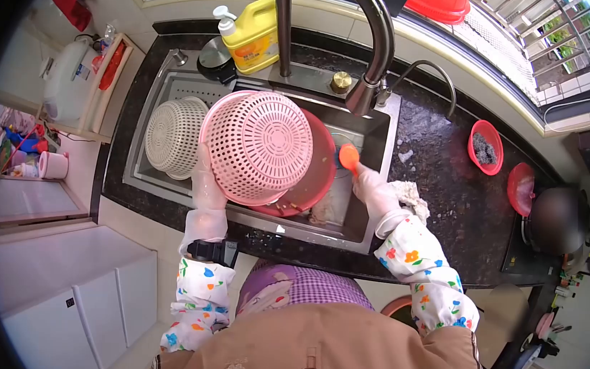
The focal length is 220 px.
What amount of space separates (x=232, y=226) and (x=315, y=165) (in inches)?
11.11

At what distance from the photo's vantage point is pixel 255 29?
36.5 cm

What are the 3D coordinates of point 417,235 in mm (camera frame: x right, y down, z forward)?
(217, 91, 340)

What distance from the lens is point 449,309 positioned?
22.4cm

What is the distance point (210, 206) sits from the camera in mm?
373

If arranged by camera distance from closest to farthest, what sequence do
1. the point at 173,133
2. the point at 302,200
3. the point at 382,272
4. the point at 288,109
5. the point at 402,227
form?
the point at 402,227 < the point at 288,109 < the point at 173,133 < the point at 382,272 < the point at 302,200

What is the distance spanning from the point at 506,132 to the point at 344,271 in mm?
755

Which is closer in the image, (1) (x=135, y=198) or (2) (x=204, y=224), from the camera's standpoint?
(2) (x=204, y=224)

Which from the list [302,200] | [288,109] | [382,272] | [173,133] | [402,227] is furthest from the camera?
[302,200]

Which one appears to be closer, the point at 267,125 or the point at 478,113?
the point at 267,125

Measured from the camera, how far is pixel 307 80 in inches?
20.97

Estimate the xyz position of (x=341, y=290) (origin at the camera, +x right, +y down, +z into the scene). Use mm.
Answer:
(86, 202, 377)

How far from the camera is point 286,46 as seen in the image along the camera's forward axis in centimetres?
40.4

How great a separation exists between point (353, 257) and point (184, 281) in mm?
395

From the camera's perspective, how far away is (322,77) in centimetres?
53.4

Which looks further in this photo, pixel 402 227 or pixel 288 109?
pixel 288 109

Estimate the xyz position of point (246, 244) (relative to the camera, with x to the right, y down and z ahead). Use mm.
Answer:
(-121, 146, 524)

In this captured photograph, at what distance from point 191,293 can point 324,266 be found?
32.9 cm

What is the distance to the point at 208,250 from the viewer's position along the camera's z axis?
363 mm

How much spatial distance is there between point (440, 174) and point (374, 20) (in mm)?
495

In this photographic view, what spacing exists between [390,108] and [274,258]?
1.643 feet

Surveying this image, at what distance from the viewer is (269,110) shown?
0.375 metres

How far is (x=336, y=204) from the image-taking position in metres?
0.726
